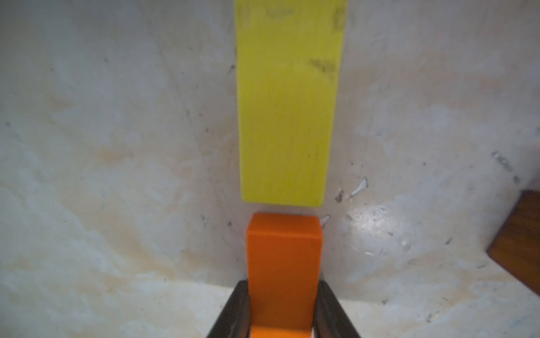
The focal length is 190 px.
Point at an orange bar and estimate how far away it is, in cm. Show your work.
Location: (283, 237)
Edges: (248, 275), (318, 275)
Size in pixels = 318 - 248 = 70 px
Physical size ≈ 2.7 cm
Depth = focal length * physical size / size in pixels = 190 * 2.7 / 70 = 7.3 cm
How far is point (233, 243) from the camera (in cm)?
8.6
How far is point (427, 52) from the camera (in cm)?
5.6
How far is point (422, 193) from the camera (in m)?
0.070
